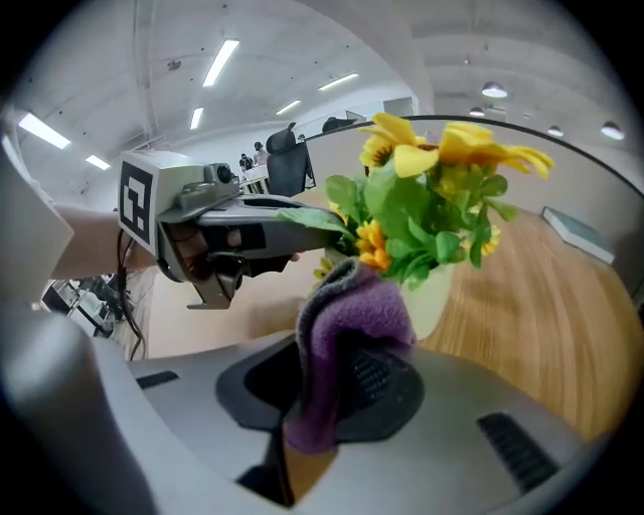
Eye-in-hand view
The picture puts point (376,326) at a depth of 0.080 m.
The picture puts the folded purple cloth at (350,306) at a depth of 0.081 m.
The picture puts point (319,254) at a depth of 0.259 m.
